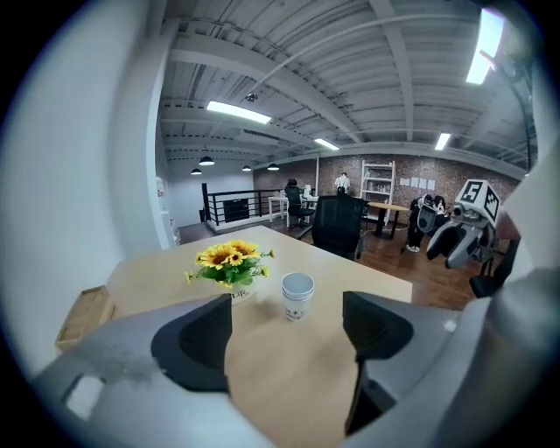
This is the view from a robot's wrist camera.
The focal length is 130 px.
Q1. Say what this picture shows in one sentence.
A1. A gripper reaches over a light wooden table holding a small cup and a pot of artificial-looking sunflowers, with an open office behind it.

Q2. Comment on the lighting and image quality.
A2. The room is brightly lit by ceiling lights, and the wide fisheye view is dark around the corners.

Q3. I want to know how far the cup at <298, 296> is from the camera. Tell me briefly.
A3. 0.25 metres from the camera.

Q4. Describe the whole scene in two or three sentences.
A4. A pale wooden tabletop with yellow sunflowers and a whitish cup sits in front of two dark gripper fingers. Beyond it is an open workspace with black office chairs, desks, a white shelving unit, a brick wall and a few people in the background. Another robotic gripper with a black-and-white marker on it is visible at the right.

